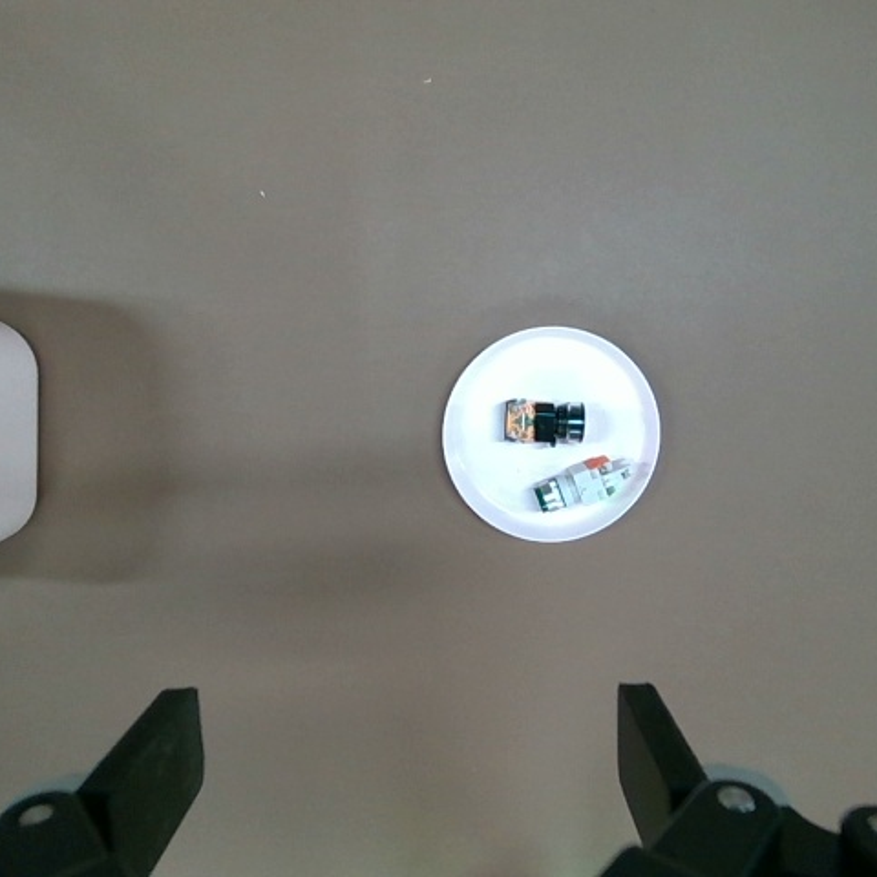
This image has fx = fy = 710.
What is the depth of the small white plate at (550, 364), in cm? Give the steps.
Real size ≈ 18.5 cm
Edge pixels: (443, 434), (658, 434)
Apparent size = 658 - 443 = 215 px
Distance from the camera = focal length · real size / apparent size = 710 · 18.5 / 215 = 61.1 cm
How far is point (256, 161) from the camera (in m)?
0.60
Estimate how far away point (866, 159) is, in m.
0.59
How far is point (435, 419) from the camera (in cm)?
62.2
